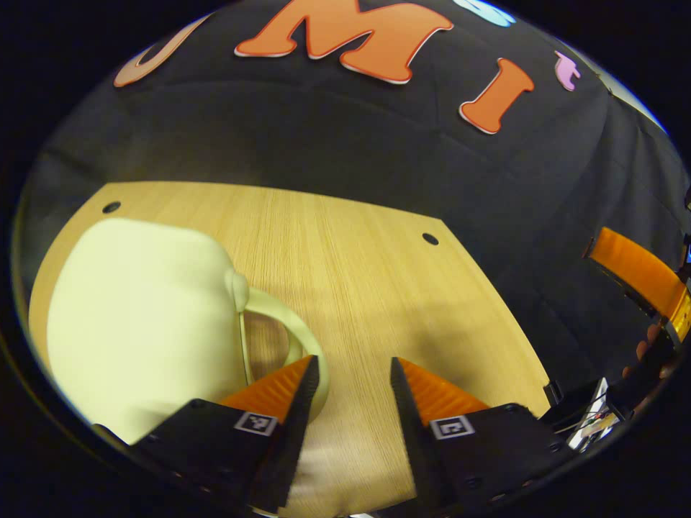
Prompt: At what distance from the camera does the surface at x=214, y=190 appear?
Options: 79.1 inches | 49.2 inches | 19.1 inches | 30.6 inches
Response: 19.1 inches

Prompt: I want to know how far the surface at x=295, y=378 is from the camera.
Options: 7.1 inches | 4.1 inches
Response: 4.1 inches

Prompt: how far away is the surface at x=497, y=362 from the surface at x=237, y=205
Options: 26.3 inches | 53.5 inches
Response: 26.3 inches

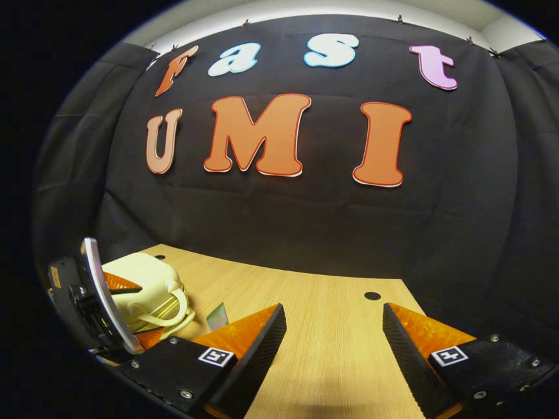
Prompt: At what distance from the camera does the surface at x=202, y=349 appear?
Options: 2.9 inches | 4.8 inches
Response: 2.9 inches

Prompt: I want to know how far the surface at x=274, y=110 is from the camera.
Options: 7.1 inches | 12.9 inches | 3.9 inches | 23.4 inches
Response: 23.4 inches

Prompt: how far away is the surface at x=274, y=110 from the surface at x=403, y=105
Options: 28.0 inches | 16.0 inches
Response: 16.0 inches

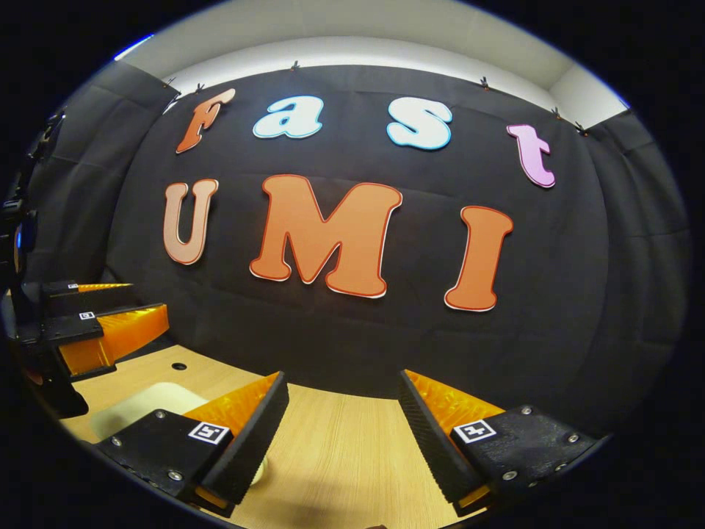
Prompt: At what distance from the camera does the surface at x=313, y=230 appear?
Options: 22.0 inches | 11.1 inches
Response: 22.0 inches

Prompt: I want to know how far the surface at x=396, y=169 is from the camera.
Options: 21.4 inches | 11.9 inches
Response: 21.4 inches

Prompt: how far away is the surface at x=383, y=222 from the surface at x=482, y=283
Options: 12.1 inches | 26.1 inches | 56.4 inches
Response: 12.1 inches

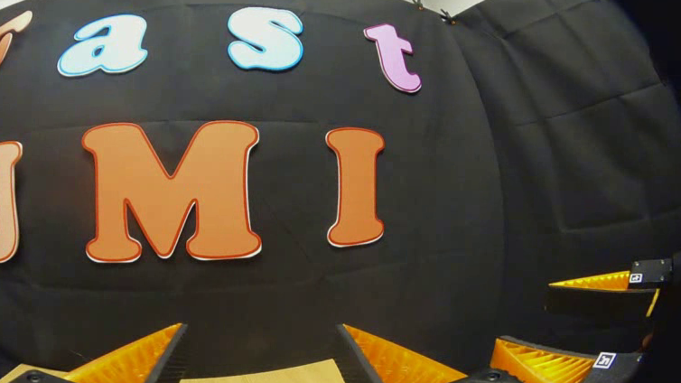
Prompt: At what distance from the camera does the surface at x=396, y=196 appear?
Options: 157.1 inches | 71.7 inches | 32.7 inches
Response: 32.7 inches

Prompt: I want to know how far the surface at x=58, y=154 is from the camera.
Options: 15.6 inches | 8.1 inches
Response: 15.6 inches

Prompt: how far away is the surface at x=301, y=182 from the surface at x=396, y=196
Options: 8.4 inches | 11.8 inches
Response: 11.8 inches

